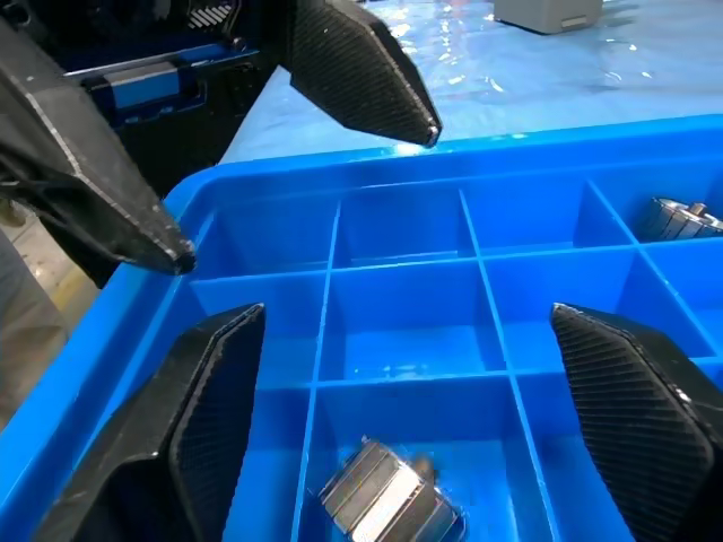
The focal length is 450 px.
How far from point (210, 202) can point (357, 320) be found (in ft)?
0.264

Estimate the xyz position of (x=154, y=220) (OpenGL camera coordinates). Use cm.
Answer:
(-3.2, 0.9, -7.1)

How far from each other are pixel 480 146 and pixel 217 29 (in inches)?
4.15

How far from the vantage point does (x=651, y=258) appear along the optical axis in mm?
150

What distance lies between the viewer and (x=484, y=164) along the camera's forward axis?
0.176 metres

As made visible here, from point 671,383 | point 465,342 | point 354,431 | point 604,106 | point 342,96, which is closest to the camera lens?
point 671,383

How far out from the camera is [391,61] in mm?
98

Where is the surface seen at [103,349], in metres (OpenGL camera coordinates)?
(-0.070, -0.021, -0.122)

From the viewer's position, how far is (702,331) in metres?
0.123

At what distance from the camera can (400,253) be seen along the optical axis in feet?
0.652

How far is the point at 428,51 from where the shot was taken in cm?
50.6

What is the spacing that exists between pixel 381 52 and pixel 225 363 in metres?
0.074

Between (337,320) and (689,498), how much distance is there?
0.114m

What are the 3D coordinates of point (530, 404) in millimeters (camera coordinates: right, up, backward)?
(51, -38, -127)

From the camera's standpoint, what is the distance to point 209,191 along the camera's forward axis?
0.187m

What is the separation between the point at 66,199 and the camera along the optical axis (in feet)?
0.239

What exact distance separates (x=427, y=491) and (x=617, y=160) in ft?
0.481

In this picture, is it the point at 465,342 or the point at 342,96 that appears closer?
the point at 342,96

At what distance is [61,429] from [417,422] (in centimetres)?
9.4

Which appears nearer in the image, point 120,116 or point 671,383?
point 671,383

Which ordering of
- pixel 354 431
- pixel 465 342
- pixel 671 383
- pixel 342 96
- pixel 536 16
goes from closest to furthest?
pixel 671 383, pixel 342 96, pixel 354 431, pixel 465 342, pixel 536 16

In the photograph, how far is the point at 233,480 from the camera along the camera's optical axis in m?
0.077

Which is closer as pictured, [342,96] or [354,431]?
[342,96]
